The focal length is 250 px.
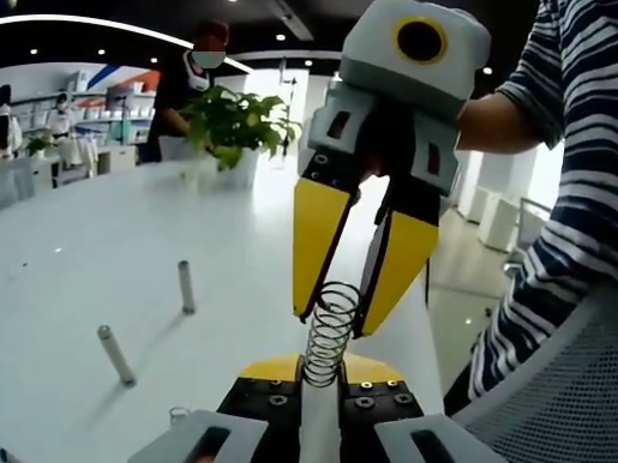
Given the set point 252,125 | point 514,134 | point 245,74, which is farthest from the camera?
point 245,74

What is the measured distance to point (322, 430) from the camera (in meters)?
0.141

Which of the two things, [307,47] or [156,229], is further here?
[307,47]

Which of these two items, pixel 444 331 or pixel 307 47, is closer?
pixel 444 331

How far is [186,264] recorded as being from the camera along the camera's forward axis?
0.221m

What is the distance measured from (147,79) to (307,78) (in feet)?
11.353

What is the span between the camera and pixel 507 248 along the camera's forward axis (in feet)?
9.655

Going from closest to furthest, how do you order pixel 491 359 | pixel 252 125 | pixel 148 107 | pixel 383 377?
pixel 383 377
pixel 491 359
pixel 252 125
pixel 148 107

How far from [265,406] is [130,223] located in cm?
50.1

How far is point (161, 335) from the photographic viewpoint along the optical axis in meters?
0.201

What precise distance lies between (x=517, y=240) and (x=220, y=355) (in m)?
1.963

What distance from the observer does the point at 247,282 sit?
311mm

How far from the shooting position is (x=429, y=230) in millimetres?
91

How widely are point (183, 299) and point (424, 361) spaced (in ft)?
0.827

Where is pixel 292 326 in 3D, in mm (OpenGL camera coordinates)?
(-18, -97, -247)

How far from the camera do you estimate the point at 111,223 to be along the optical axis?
16.07 inches

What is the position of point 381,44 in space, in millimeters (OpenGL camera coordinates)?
(36, 99, -104)

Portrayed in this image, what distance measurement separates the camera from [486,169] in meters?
3.866

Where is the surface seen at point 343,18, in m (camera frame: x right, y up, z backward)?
(0.487, 3.461, -3.028)

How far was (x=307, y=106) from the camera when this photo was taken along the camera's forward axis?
4776 millimetres

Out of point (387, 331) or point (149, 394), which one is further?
point (387, 331)

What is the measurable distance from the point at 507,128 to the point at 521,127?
1.16 inches

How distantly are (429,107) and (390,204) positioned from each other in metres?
0.077
